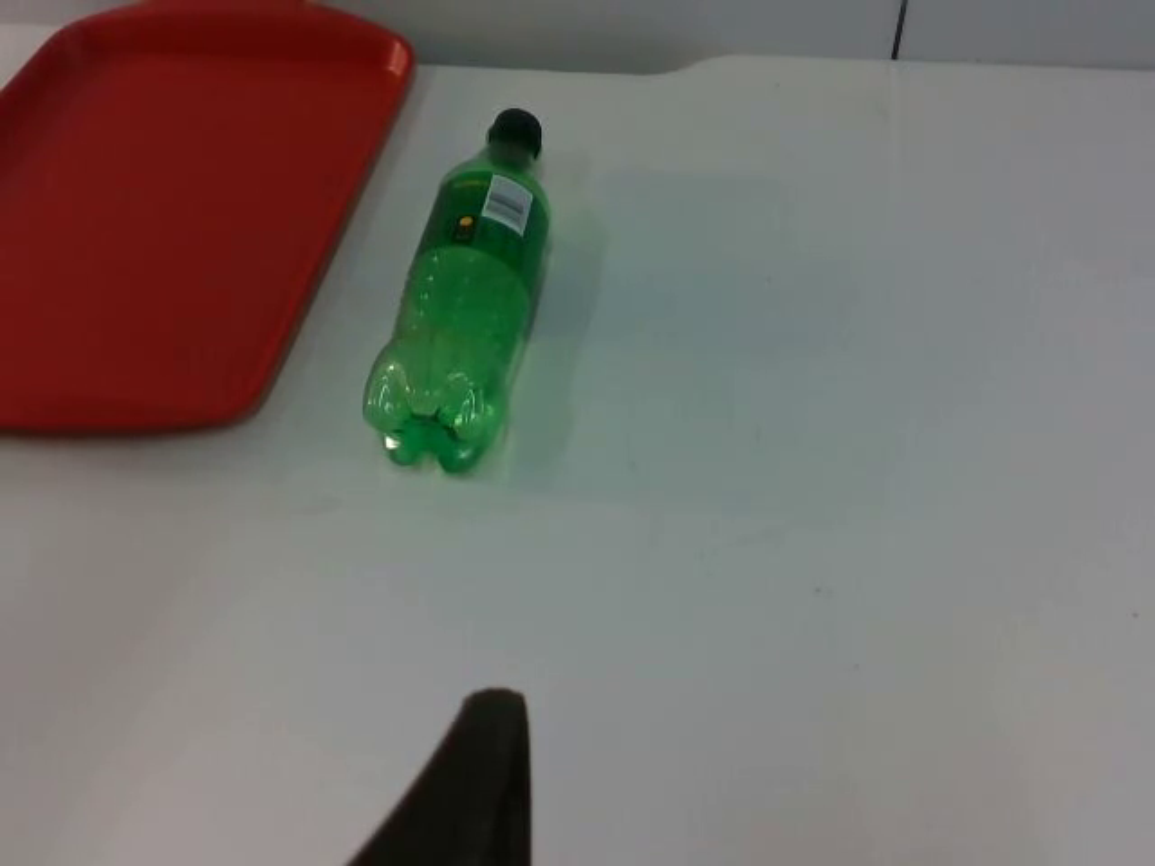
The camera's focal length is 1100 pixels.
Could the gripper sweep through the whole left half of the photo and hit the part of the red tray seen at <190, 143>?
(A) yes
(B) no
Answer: (A)
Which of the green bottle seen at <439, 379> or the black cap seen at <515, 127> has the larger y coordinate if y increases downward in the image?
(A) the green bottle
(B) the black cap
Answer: (A)
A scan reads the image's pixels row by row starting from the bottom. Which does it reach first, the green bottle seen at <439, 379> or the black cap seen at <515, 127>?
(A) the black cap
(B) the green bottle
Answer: (B)
